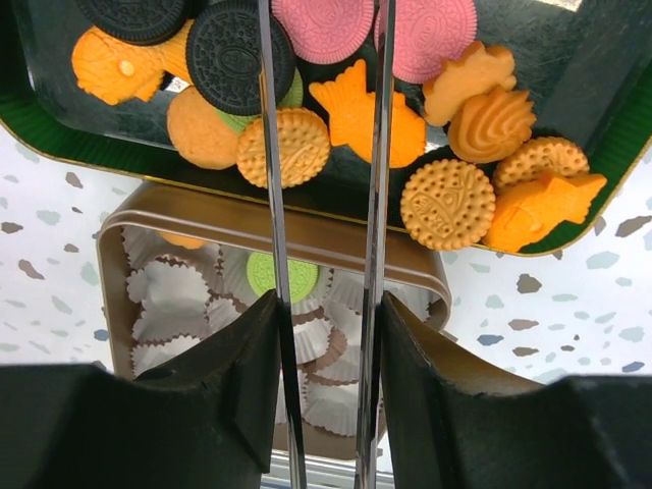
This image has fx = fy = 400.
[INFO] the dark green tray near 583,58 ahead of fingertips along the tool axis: 11cm
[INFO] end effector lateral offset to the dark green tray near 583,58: 12cm right
